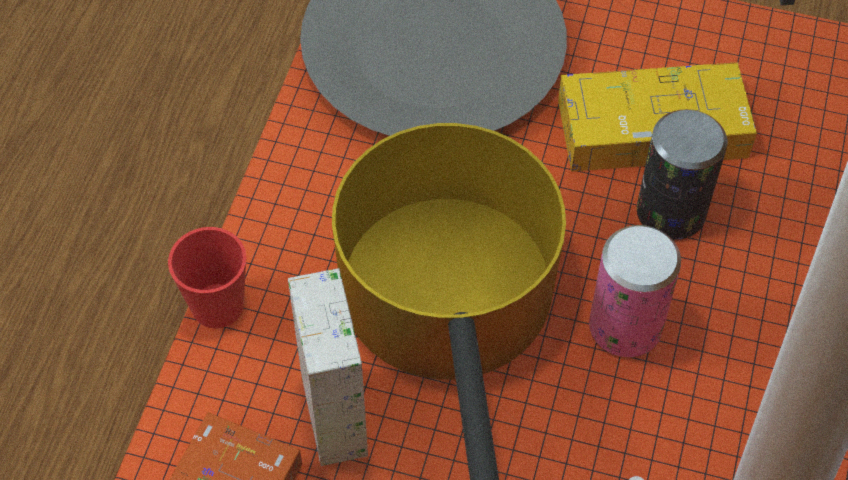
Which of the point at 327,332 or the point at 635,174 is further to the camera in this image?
the point at 635,174

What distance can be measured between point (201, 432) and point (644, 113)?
0.518 m

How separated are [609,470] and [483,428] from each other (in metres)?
0.178

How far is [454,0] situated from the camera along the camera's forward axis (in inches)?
60.97

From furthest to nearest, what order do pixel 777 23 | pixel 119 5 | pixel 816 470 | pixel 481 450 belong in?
pixel 119 5, pixel 777 23, pixel 481 450, pixel 816 470

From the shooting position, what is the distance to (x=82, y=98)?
7.944ft

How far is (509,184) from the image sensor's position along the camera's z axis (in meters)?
1.361

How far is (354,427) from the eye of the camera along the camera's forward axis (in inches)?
48.01

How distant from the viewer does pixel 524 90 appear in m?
1.470

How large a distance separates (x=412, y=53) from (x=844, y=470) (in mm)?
587

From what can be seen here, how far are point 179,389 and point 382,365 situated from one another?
0.590 feet

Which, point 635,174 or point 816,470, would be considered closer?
point 816,470

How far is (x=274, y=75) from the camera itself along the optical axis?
244.9 cm

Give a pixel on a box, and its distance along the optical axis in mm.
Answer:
[636, 102], 1429 mm

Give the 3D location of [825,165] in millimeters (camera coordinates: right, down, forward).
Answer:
(389, -72, 1440)

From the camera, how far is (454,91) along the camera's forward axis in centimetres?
148.3

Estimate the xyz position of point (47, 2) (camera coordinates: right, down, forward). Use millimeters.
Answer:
(-642, -405, 2533)

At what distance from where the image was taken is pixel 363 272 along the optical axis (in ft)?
4.488

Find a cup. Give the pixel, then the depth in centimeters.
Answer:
(208, 270), 134.4 centimeters
